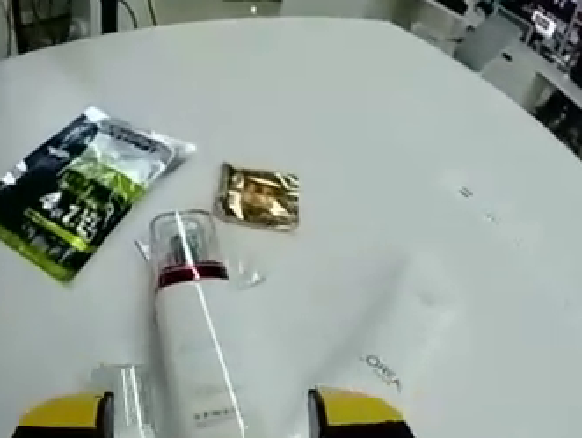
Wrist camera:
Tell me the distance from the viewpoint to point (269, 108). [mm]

around 391 mm

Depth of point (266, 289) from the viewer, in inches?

around 9.2 in

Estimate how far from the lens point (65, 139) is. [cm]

around 27.3 cm

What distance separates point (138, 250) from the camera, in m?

around 0.226 m

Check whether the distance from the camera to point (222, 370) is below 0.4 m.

yes

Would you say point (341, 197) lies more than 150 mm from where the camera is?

yes

